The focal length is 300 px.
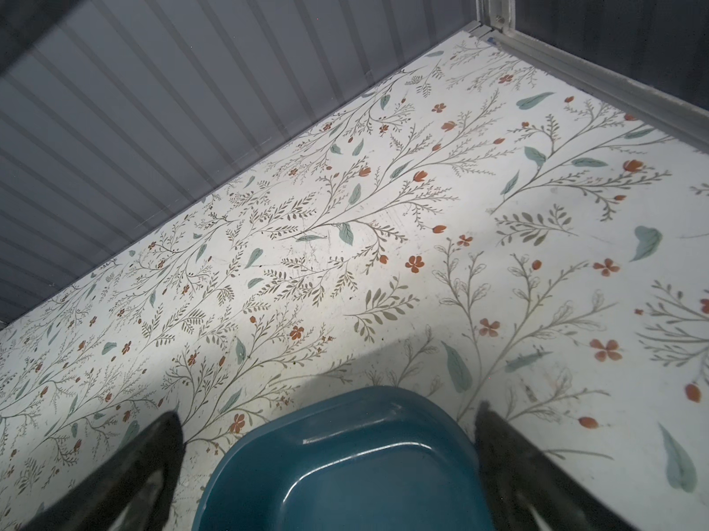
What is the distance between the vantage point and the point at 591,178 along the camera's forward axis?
0.25 metres

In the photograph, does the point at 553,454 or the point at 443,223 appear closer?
the point at 553,454

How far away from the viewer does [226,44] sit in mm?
415

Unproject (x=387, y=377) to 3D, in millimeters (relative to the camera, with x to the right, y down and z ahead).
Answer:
(24, 81, 234)

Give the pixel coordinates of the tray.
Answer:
[335,463]

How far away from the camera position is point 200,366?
1.039 ft

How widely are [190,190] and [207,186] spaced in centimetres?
3.4

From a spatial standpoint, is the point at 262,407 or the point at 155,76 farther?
the point at 155,76

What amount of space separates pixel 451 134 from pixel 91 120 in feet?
1.75

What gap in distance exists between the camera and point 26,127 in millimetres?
411

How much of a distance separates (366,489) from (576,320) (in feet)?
0.56

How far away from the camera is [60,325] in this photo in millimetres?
498

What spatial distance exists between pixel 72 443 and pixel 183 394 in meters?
0.17

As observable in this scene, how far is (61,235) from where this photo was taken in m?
0.55

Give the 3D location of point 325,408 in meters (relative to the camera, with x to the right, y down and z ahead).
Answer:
(-0.018, 0.076, 0.171)

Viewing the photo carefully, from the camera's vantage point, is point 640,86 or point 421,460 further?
point 640,86

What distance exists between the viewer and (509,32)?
0.45 m

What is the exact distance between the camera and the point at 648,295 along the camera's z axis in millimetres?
199
